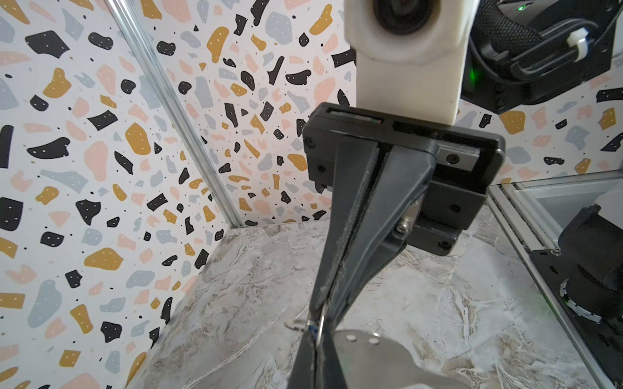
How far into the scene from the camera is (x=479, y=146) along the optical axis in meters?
0.118

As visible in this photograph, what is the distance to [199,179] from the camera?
717mm

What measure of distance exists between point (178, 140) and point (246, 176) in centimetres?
19.7

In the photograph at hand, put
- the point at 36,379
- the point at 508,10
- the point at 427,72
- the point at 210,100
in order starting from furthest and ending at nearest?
the point at 210,100 > the point at 36,379 > the point at 508,10 > the point at 427,72

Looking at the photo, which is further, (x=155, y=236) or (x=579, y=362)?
(x=155, y=236)

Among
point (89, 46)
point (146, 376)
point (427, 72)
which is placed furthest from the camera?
point (89, 46)

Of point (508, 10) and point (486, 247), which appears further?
point (486, 247)

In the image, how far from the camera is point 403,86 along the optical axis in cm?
11.6

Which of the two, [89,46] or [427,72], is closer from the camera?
[427,72]

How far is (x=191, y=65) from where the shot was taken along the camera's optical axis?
0.601 metres

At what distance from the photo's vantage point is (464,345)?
34.5cm

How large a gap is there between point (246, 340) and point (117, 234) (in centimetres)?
33.1

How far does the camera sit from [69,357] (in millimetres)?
386

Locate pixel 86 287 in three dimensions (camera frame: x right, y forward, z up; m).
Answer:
(-0.406, 0.425, -0.157)

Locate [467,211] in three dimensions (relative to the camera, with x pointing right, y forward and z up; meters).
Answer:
(0.082, 0.125, -0.009)

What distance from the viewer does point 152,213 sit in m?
0.565

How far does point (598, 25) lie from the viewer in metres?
0.151

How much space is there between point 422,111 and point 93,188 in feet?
1.907

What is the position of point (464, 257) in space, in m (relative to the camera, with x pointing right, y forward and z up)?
(0.302, 0.466, -0.117)

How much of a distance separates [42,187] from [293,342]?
0.483m

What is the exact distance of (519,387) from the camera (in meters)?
0.291

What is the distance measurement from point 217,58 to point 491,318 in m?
0.728

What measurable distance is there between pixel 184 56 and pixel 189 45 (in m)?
0.028
